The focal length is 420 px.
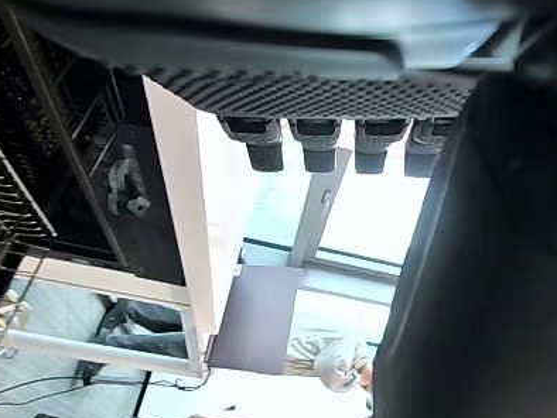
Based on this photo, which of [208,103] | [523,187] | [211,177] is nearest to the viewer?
[523,187]

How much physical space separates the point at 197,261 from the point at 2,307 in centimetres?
29.2

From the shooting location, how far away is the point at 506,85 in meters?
0.05

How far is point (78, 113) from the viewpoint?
1.475ft

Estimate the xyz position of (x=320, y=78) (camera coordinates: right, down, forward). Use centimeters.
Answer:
(0.7, -2.0, 6.5)

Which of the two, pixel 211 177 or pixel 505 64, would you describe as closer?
pixel 505 64

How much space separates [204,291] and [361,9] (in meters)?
0.66

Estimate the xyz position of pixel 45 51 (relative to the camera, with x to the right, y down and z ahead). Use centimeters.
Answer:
(-18.9, -12.9, 39.0)

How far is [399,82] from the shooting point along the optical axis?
0.07 metres

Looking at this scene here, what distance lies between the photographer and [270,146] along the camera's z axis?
14.9 cm

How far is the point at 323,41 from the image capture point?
0.167ft

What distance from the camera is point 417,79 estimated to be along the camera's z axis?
2.65 inches

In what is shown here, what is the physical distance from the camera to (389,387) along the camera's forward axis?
0.06m

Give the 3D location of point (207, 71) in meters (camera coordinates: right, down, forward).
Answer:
(-0.010, -0.020, 0.065)

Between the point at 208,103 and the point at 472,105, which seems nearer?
the point at 472,105

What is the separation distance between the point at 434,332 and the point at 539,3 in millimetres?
40

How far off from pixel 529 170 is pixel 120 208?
1.945ft

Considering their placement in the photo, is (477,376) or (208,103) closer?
(477,376)

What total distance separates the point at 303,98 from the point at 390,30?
0.115 ft

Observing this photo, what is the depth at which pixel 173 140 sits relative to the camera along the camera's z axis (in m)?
0.42

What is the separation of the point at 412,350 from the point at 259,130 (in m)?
0.10

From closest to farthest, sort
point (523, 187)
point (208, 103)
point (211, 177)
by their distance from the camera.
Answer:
point (523, 187) < point (208, 103) < point (211, 177)

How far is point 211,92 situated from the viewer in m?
0.09
